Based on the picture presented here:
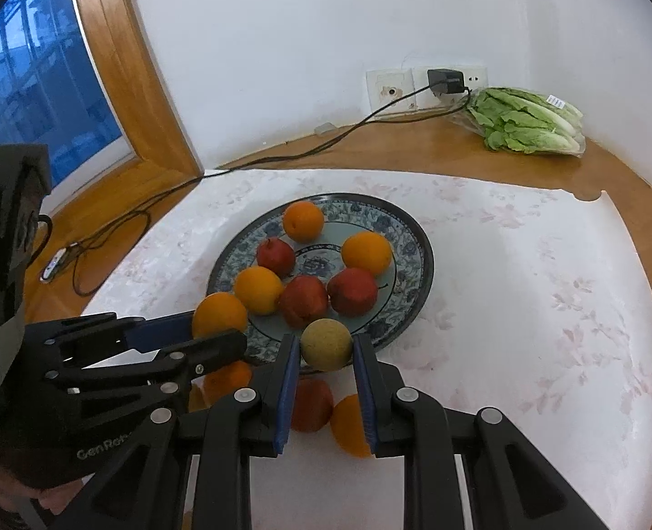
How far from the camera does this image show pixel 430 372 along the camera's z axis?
0.150 m

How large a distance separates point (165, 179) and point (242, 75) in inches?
9.07

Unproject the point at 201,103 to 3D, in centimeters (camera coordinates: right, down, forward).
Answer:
(-20.8, -27.2, 37.9)

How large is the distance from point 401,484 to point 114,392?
0.459ft

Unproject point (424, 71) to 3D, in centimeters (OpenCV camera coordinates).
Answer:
(18.0, -35.7, 40.2)

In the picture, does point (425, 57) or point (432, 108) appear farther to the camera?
point (432, 108)

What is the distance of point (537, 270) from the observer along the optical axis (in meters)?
0.174

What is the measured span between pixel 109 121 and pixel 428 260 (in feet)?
2.155

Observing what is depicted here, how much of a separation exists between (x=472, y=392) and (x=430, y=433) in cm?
10.0

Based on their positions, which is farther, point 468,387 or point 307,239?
point 307,239

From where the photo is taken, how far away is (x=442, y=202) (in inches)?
10.09

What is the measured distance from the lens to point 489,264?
0.631 ft

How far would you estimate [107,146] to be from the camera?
0.437 meters

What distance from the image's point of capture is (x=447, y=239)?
0.723 feet

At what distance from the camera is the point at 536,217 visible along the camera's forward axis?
0.211 m

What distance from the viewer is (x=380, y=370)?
0.291 feet

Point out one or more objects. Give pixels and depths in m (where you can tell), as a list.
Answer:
- black cable (282, 157)
- wooden table (418, 142): 0.367 m
- wall socket (421, 78): 0.411 m
- window (32, 79)
- white floral cloth (532, 283): 0.169 m
- small yellow-green fruit (326, 344): 0.114 m

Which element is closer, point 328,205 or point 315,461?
point 315,461
